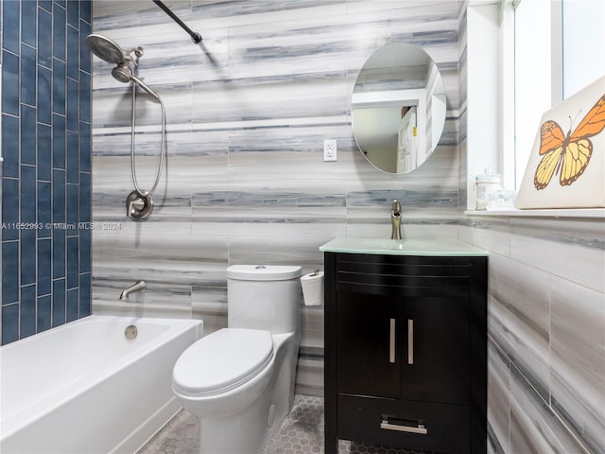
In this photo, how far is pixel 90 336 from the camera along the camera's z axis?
1840 mm

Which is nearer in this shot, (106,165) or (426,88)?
(426,88)

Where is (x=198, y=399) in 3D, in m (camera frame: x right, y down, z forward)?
(-0.34, 0.57, 1.04)

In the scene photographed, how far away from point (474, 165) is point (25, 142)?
2.17 metres

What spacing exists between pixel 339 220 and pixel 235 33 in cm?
123

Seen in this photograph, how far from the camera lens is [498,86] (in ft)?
4.46

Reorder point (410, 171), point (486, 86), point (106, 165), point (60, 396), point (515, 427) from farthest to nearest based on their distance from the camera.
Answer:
1. point (106, 165)
2. point (410, 171)
3. point (486, 86)
4. point (60, 396)
5. point (515, 427)

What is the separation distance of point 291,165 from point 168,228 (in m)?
0.85

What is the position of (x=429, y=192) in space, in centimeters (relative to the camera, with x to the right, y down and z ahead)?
(66, -18, 162)

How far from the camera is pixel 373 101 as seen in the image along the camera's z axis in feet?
5.34

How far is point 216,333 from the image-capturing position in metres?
1.45

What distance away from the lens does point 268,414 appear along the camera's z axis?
1413 mm

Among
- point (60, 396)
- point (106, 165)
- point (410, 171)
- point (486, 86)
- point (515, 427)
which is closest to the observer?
point (515, 427)

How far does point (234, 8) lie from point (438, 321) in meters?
1.94

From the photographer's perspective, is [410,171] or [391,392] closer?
[391,392]

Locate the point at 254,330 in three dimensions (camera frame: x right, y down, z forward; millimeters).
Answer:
(-226, 491, 1479)

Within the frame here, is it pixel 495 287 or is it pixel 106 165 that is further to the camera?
pixel 106 165

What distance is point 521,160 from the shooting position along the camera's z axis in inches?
49.8

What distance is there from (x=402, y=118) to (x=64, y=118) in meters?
1.89

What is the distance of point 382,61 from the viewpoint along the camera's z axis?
162 cm

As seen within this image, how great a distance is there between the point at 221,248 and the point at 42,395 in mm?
1102

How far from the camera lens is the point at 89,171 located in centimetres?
195

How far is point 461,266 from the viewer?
111 centimetres
